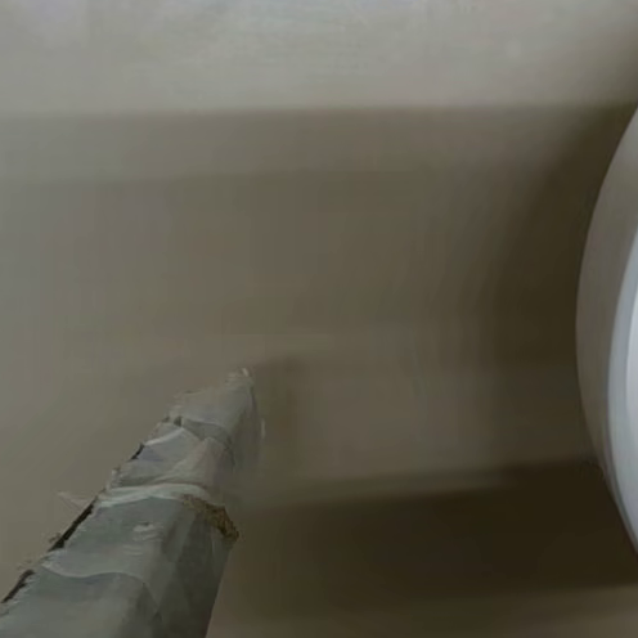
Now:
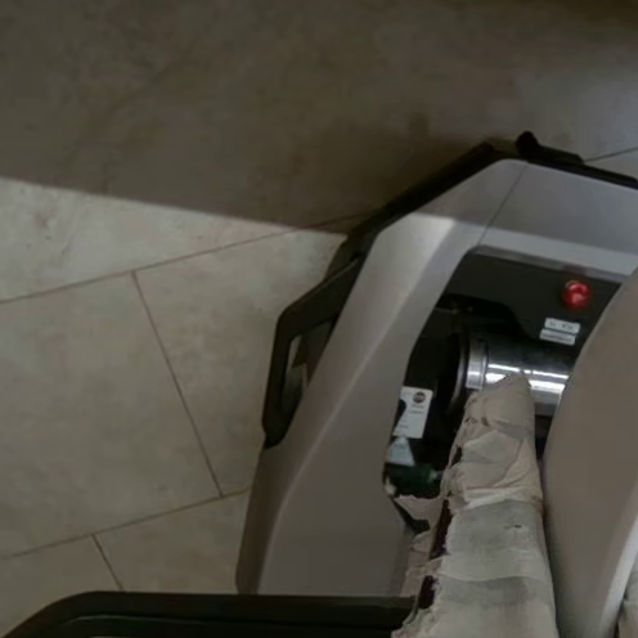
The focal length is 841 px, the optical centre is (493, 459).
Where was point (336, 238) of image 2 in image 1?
hidden
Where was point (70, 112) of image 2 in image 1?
hidden
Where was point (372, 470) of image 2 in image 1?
out of view
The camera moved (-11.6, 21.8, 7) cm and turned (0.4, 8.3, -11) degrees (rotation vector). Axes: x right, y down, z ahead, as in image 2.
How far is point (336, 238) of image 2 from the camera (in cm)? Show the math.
Match in image 1: hidden, so can't triangulate
Estimated depth ≈ 104.3 cm
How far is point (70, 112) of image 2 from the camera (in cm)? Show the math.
Match in image 1: hidden, so can't triangulate
Estimated depth ≈ 91.2 cm
